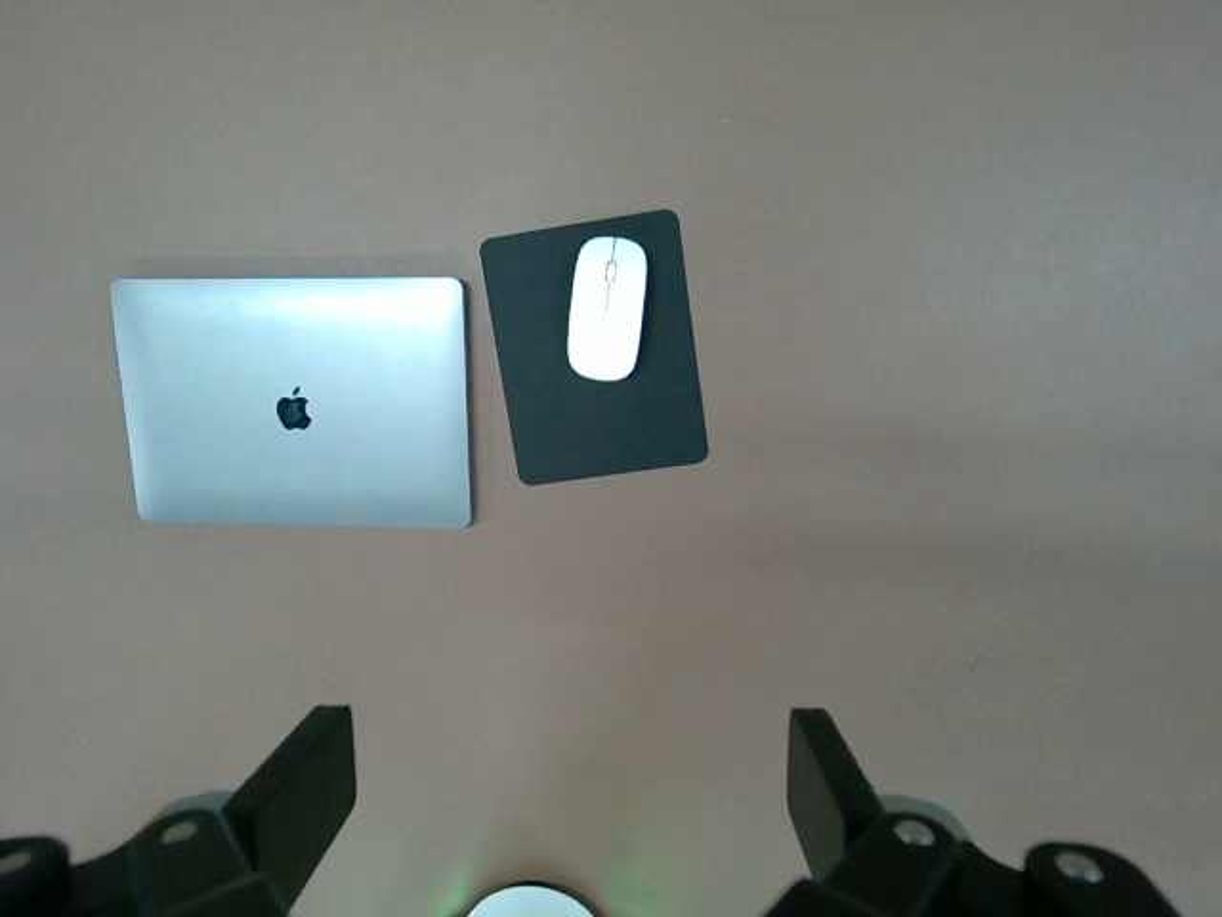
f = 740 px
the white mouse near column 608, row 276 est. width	5.6 centimetres
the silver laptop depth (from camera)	63.1 centimetres
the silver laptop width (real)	21.1 centimetres
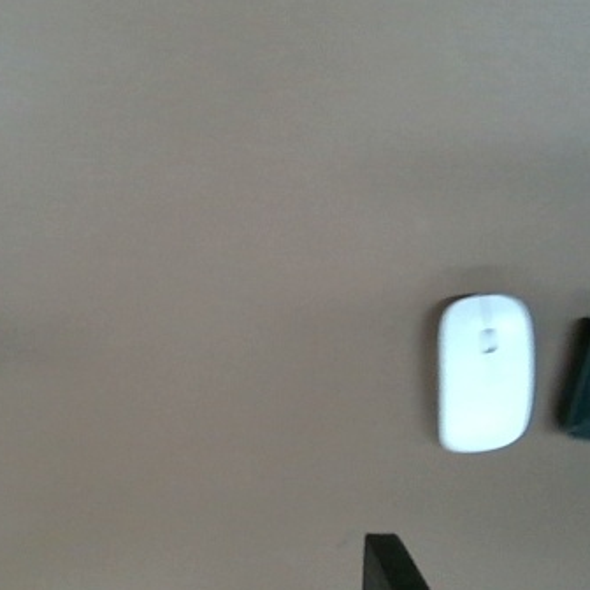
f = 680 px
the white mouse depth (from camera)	43.3 centimetres
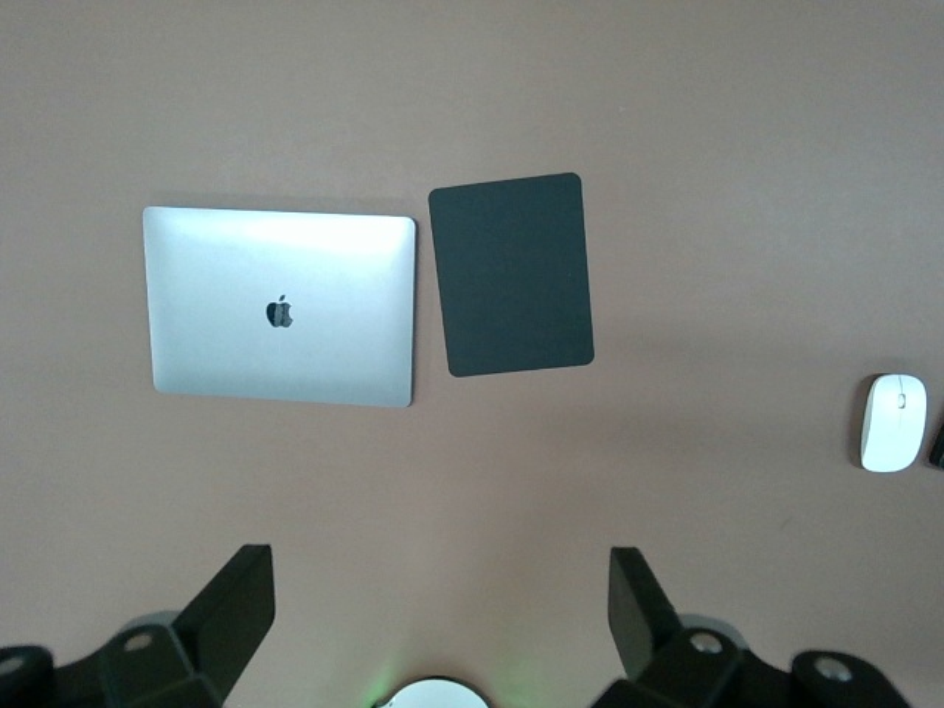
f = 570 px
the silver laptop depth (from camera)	63.9 centimetres
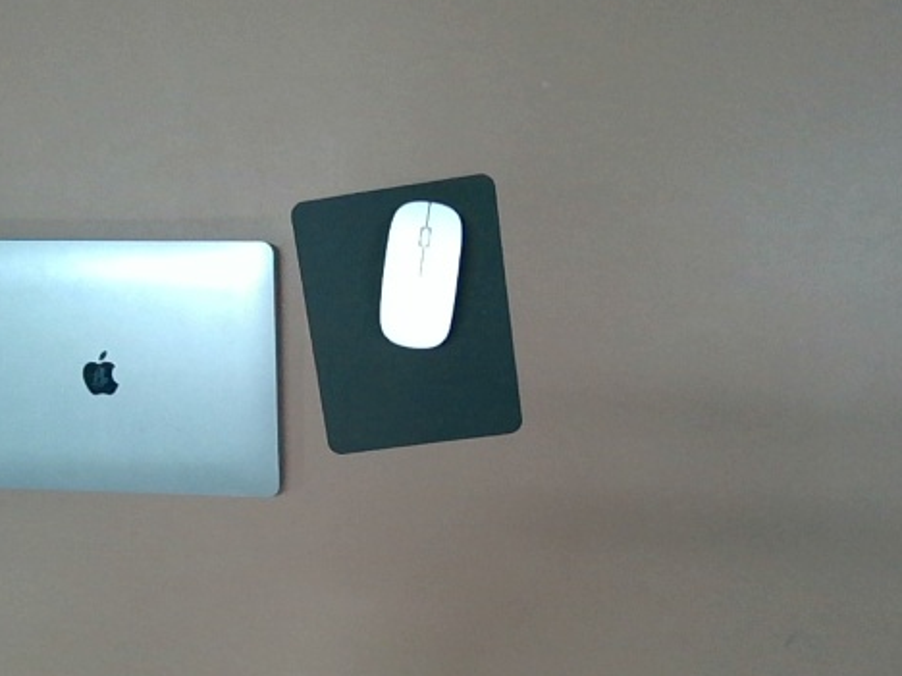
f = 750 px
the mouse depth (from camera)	57.6 centimetres
